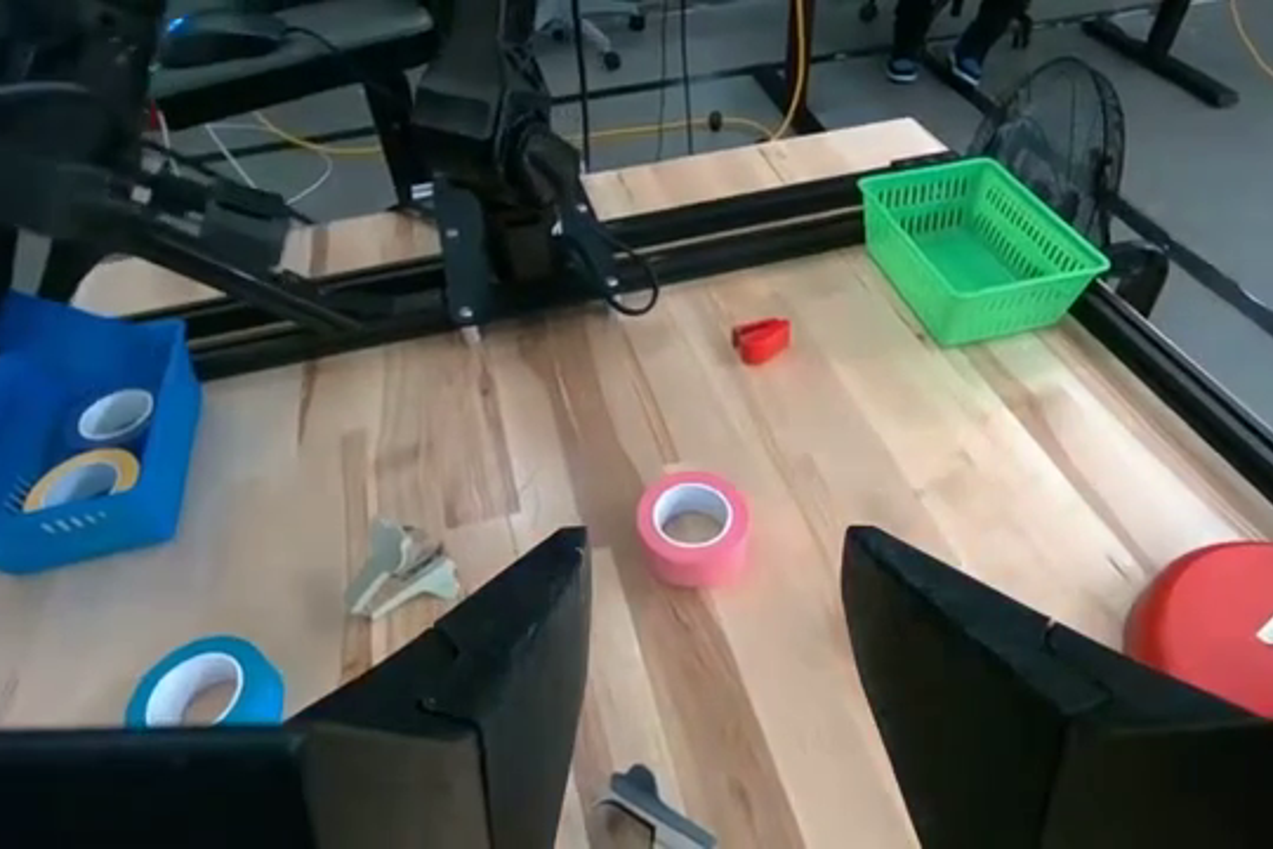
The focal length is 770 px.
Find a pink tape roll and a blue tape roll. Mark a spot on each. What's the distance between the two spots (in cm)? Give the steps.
Pink tape roll: pixel (691, 564), depth ~ 39.5 cm
Blue tape roll: pixel (213, 661), depth ~ 36.9 cm
Offset across the image ~ 23.8 cm
Depth offset = 39.5 - 36.9 = 2.6 cm
Total distance = sqrt(offset across the image**2 + depth offset**2) = sqrt(23.8**2 + 2.6**2) = 23.9 cm
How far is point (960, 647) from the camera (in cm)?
7.4
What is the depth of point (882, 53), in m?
2.911
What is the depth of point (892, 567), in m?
0.091
